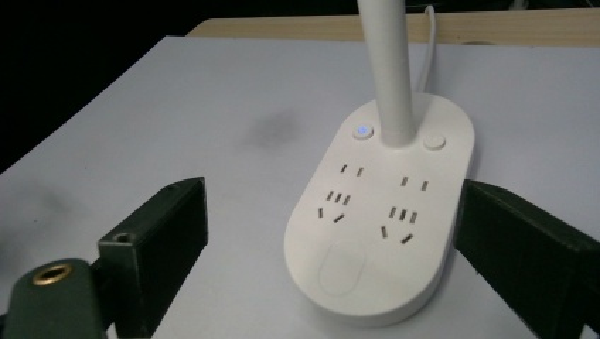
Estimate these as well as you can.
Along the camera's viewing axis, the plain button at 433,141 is 20.8 cm out.
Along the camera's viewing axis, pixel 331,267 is 18.0 cm out.
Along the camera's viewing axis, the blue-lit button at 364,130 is 23.4 cm out.
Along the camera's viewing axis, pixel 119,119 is 45.1 cm out.
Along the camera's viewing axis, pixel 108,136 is 43.1 cm out.
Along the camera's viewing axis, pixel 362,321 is 16.7 cm out.
